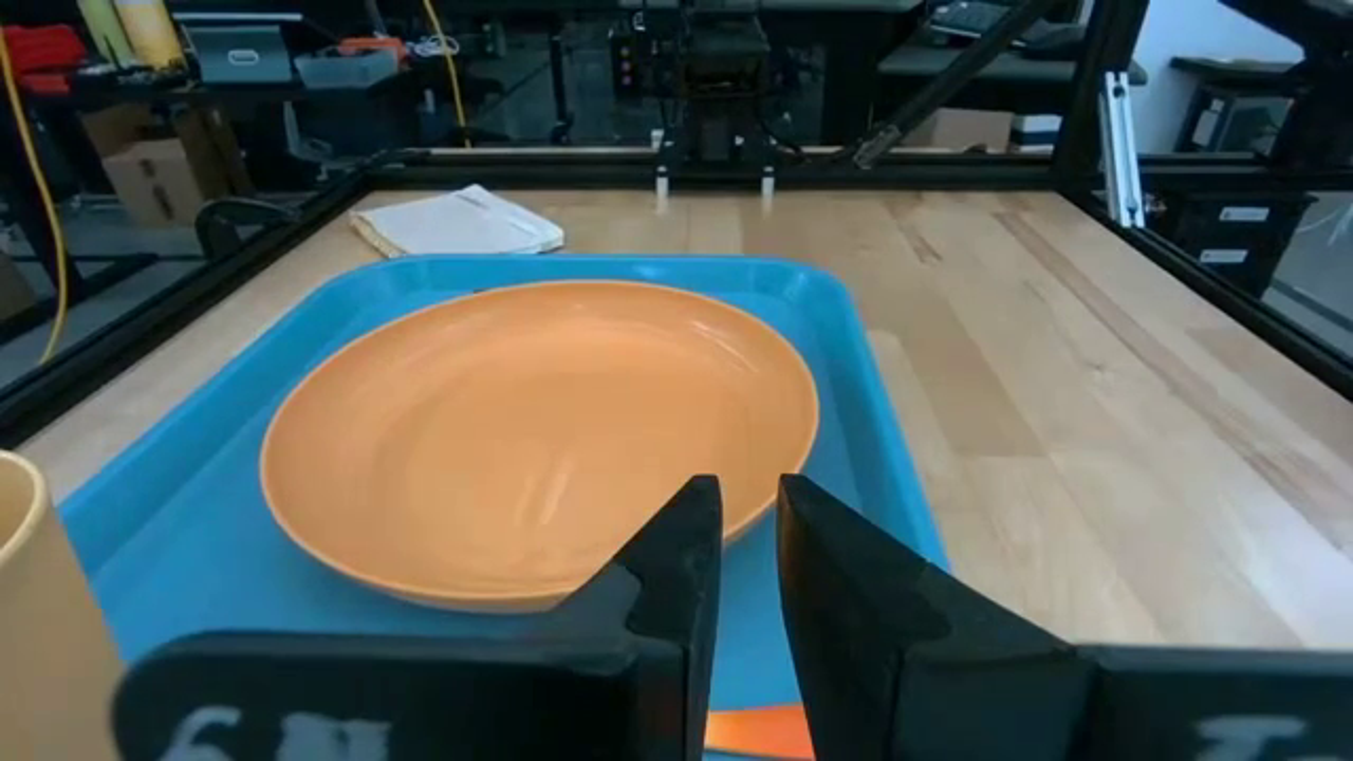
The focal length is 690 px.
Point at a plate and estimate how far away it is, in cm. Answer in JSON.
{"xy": [538, 432], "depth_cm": 35.7}
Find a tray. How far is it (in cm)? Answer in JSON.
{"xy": [878, 402], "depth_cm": 33.8}
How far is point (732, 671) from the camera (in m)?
0.240
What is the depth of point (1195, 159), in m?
0.739
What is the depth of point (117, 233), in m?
2.743
